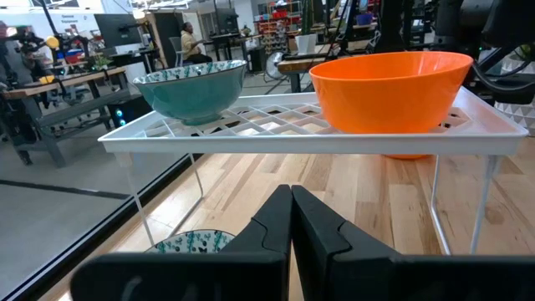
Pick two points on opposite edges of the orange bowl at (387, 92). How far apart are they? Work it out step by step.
Actual size ≈ 9.9 cm
Opposite edges: (316, 92), (456, 92)
Apparent size = 456 − 316 = 140 px
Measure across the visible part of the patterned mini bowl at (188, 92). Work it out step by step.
Actual size ≈ 9.7 cm
Opposite edges: (149, 103), (241, 86)
Apparent size = √((241 − 149)² + (103 − 86)²) = 94 px
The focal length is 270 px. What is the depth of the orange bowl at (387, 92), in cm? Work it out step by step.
Distance from the camera = focal length × actual size ÷ apparent size = 270 × 9.9 ÷ 140 = 19.1 cm
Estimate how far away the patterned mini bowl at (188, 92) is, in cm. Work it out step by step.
Distance from the camera = focal length × actual size ÷ apparent size = 270 × 9.7 ÷ 94 = 27.9 cm
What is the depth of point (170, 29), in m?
2.293
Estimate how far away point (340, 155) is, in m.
0.465
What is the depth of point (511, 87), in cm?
34.5
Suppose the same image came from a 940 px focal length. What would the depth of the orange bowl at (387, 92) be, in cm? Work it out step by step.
Distance from the camera = focal length × actual size ÷ apparent size = 940 × 9.9 ÷ 140 = 66.5 cm
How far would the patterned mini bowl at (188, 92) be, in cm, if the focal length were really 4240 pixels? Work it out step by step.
Distance from the camera = focal length × actual size ÷ apparent size = 4240 × 9.7 ÷ 94 = 437.5 cm
